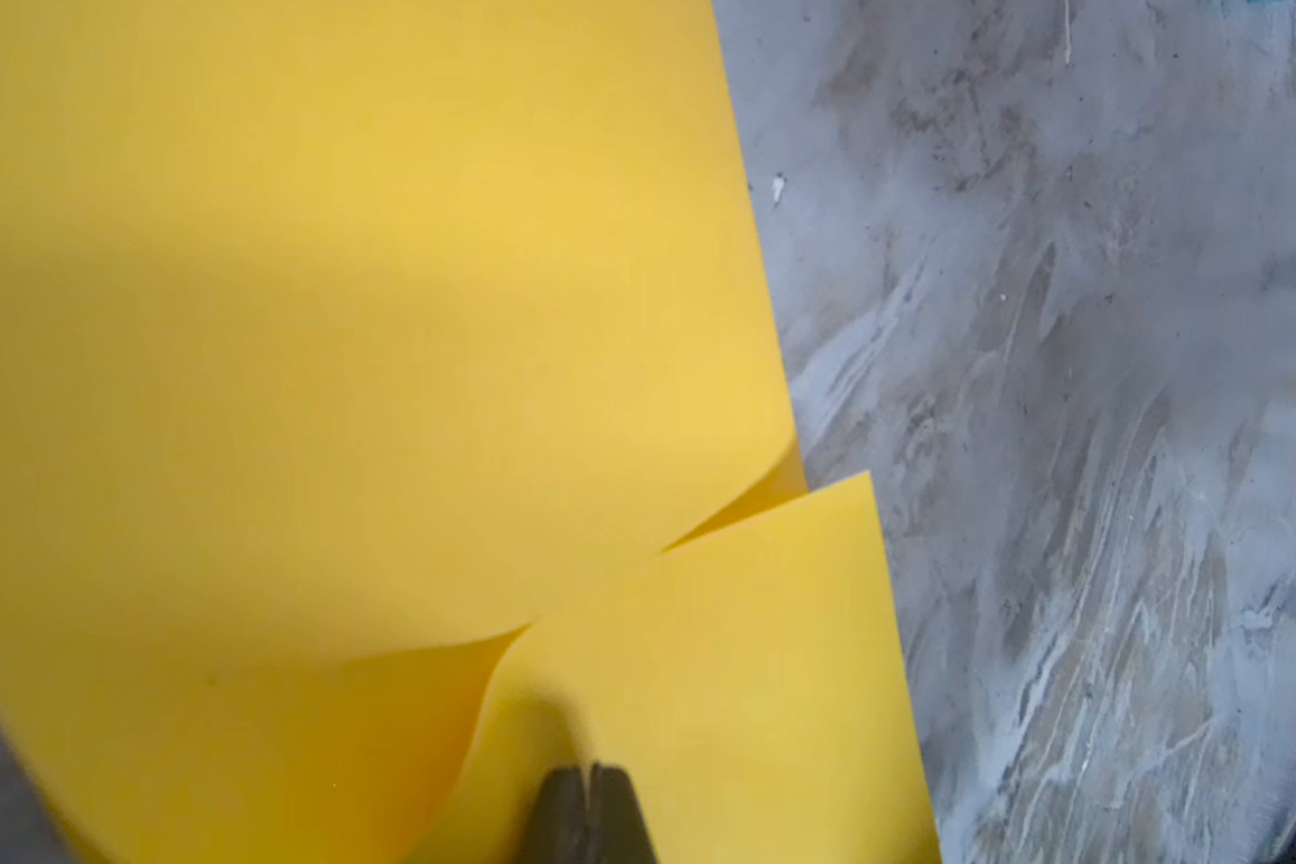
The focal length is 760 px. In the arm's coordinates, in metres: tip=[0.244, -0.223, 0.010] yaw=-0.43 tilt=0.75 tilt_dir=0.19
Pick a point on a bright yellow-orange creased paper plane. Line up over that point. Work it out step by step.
Bright yellow-orange creased paper plane: at (161, 38)
Going straight down, the gripper lands at: (564, 809)
Offset right in the image ≈ -0.044 m
Offset up in the image ≈ 0.081 m
Image right, in the arm's axes = (cos(yaw), sin(yaw)) = (cos(-0.43), sin(-0.43)) = (0.909, -0.417)
Image up, in the arm's axes = (-sin(yaw), cos(yaw)) = (0.417, 0.909)
Move = offset right × image right + offset up × image up = -0.044 × (0.909, -0.417) + 0.081 × (0.417, 0.909) = (-0.006, 0.092) m
Target = tip + move = (0.244, -0.223) + (-0.006, 0.092) = (0.238, -0.131) m
Length of the move = √((-0.006)² + 0.092²) = 0.092 m
Lined up before the move (within 0.02 m)? 0.092 ≥ 0.02, so no
